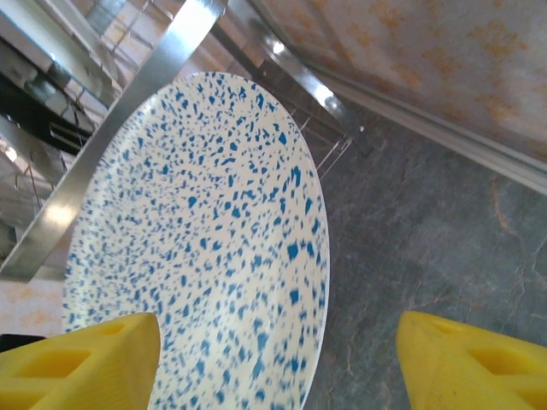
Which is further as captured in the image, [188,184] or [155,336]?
[188,184]

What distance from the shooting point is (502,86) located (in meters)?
0.39

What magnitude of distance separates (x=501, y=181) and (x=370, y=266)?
0.21 meters

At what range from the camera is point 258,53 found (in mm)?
740

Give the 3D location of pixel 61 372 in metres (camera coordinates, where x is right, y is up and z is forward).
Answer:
(-0.047, -0.037, 0.072)

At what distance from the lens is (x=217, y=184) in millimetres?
199

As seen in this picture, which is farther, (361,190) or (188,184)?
(361,190)

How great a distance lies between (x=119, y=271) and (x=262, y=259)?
141 mm

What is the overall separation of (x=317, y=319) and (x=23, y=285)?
819 millimetres

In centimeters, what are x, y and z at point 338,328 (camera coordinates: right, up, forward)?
(9.1, -18.6, 49.1)

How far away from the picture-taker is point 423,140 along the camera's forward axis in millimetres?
511

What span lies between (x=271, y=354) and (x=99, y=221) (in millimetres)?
199

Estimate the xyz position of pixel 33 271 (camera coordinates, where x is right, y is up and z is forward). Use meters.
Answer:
(-0.244, -0.069, 0.331)

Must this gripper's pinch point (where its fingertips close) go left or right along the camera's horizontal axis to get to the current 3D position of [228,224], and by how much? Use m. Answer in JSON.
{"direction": "left", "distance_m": 0.027}

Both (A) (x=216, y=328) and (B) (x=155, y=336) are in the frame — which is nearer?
(B) (x=155, y=336)

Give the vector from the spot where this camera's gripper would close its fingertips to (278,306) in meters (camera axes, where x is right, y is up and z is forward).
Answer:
(0.000, -0.013, 0.060)

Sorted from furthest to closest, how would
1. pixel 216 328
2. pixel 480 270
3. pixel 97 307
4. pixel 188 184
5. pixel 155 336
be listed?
pixel 480 270
pixel 97 307
pixel 188 184
pixel 216 328
pixel 155 336

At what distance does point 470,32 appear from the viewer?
354 millimetres

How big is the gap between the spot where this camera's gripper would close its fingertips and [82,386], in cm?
4.9

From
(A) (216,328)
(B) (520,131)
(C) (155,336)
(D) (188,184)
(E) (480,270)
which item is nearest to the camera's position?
(C) (155,336)

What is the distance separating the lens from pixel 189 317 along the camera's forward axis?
19.2cm

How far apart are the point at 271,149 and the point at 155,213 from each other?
0.11m

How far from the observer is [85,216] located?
0.28 m

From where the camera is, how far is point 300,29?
0.65m

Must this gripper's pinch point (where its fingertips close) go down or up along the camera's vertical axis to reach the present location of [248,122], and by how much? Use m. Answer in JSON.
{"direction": "up", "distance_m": 0.079}

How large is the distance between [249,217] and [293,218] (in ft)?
0.10

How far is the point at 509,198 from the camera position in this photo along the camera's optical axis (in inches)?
16.84
